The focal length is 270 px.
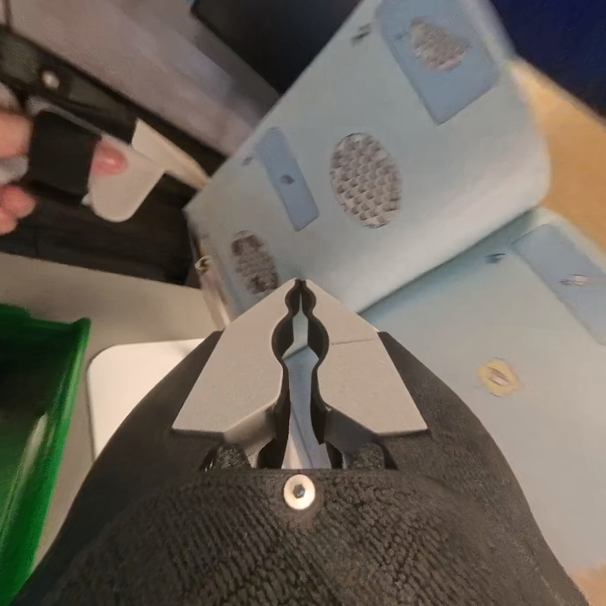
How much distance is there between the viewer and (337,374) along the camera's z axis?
0.079 m

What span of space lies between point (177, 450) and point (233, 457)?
0.013m

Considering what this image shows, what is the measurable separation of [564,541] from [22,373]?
0.350 m

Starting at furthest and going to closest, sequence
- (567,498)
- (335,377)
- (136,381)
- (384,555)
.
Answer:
(136,381) > (567,498) > (335,377) > (384,555)

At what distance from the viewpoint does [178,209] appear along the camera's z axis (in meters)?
1.655

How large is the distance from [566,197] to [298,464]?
194 millimetres

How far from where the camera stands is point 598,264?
0.122m

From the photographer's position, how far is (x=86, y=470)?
0.719ft

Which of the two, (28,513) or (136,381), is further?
(136,381)

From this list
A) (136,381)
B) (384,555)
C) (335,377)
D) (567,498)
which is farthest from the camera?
(136,381)

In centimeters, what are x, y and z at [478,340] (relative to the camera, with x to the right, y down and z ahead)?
(8.9, 1.9, 13.7)

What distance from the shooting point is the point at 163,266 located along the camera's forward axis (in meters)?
1.345

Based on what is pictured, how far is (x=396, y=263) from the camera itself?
14.2cm

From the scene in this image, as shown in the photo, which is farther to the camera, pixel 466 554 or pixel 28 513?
pixel 28 513

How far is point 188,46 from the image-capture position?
1789 millimetres

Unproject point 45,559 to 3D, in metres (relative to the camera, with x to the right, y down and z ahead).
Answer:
(-0.044, 0.044, 0.045)

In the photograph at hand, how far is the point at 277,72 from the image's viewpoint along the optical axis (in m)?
0.868

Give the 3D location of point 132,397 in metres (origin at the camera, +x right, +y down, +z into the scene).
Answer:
(-0.171, 0.095, 0.267)

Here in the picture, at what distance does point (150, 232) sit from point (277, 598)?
1.644m

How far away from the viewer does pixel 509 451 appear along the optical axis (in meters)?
0.130

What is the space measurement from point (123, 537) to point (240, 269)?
0.513 feet

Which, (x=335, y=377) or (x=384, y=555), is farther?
(x=335, y=377)

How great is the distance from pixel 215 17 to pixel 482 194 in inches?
39.31
